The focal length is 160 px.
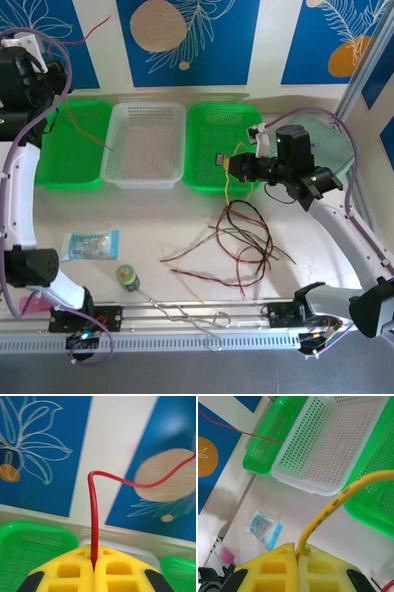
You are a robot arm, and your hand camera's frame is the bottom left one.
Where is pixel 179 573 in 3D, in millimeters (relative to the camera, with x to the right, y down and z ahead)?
(294, 288, 589)

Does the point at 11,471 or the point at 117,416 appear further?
the point at 11,471

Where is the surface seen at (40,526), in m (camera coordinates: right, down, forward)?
(-0.193, 0.107, 0.527)

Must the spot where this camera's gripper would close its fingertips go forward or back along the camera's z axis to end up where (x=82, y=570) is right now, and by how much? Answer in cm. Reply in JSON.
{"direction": "back", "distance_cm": 2.5}

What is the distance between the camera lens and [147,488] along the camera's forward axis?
45.4 cm

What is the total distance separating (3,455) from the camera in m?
0.402

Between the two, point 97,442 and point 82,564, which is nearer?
point 82,564

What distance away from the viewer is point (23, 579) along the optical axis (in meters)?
0.477

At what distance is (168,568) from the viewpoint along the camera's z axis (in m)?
0.576

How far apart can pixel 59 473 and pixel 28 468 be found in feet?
0.278

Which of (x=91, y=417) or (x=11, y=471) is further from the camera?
(x=11, y=471)

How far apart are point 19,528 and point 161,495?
45.9 cm

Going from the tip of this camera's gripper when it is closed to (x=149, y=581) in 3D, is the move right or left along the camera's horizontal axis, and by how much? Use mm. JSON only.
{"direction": "right", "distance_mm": 21}

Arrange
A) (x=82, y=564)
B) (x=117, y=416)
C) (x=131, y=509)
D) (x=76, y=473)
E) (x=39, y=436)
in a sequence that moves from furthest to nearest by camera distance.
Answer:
(x=131, y=509) → (x=76, y=473) → (x=39, y=436) → (x=117, y=416) → (x=82, y=564)

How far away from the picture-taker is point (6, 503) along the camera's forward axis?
0.513m

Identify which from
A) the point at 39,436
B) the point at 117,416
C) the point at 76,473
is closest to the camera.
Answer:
the point at 117,416

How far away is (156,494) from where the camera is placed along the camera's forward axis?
1.532ft

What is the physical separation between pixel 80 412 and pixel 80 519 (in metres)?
0.340

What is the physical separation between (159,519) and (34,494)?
40.8 cm

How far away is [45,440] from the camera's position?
1.228 ft

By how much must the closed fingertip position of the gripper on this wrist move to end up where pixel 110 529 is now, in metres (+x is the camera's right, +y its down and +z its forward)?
(0.045, 0.091, 0.483)

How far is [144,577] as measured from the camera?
0.061 m

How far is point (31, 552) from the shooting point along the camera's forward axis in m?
0.542

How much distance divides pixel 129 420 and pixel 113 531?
1.249ft

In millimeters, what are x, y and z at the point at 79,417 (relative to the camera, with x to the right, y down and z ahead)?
(-39, -164, 340)

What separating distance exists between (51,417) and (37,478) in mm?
175

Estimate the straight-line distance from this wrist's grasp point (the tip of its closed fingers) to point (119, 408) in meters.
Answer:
0.318
